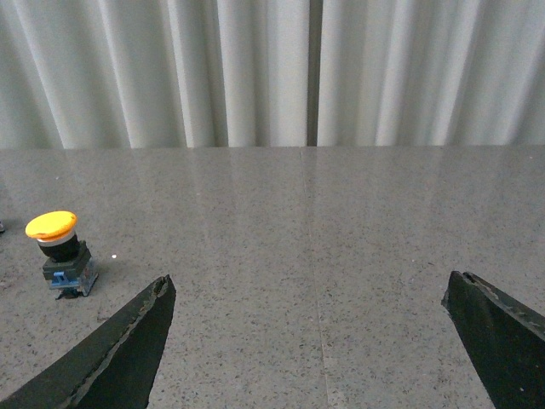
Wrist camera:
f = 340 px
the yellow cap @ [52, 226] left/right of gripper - Left
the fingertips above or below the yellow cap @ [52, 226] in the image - Below
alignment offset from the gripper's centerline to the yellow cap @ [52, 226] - 192 mm to the left and 83 mm down
